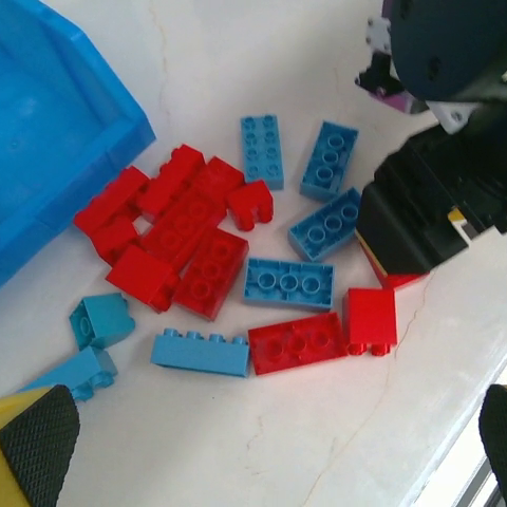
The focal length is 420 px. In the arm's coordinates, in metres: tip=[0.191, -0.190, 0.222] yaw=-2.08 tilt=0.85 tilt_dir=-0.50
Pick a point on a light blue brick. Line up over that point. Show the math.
Light blue brick: pixel (192, 353)
Where the gripper would land: (281, 420)
Offset right in the image ≈ -0.058 m
Offset up in the image ≈ 0.042 m
Image right, in the arm's axes = (cos(yaw), sin(yaw)) = (cos(-2.08), sin(-2.08)) = (-0.487, -0.873)
Image up, in the arm's axes = (-sin(yaw), cos(yaw)) = (0.873, -0.487)
Move = offset right × image right + offset up × image up = -0.058 × (-0.487, -0.873) + 0.042 × (0.873, -0.487) = (0.065, 0.030) m
Goal = tip + move = (0.191, -0.190) + (0.065, 0.030) = (0.256, -0.160) m
Distance to move = √(0.065² + 0.030²) = 0.072 m
Already lined up (within 0.02 m)? 0.072 ≥ 0.02, so no
